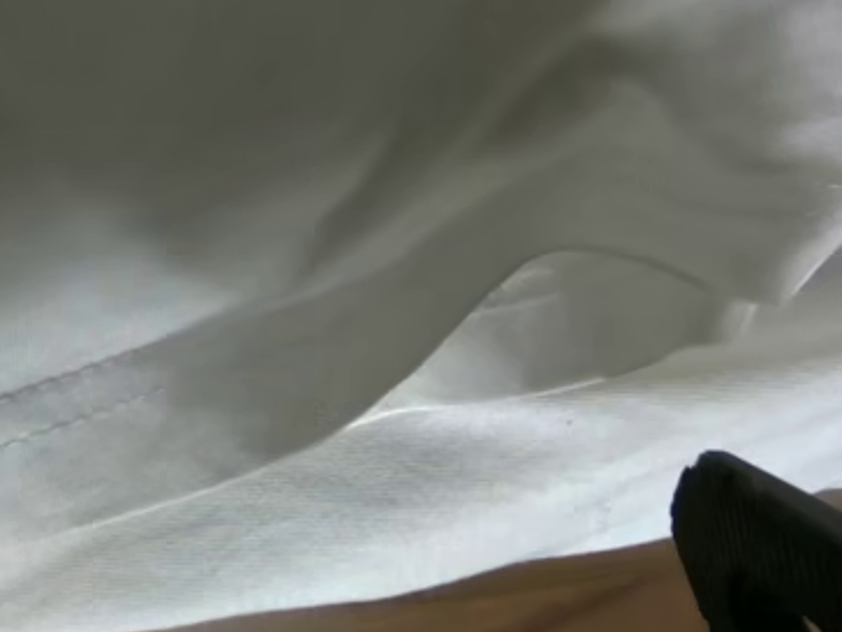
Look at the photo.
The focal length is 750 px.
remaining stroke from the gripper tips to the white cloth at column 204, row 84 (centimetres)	2.8
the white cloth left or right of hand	left
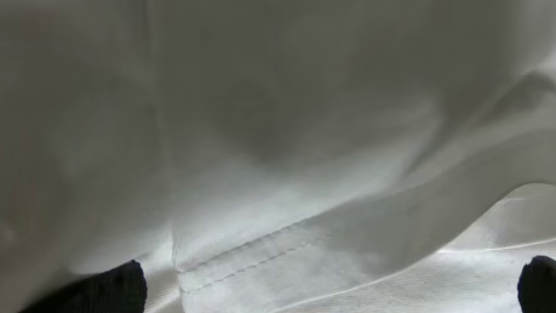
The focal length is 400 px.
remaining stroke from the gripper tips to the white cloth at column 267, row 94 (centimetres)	3.0
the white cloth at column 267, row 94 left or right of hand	left
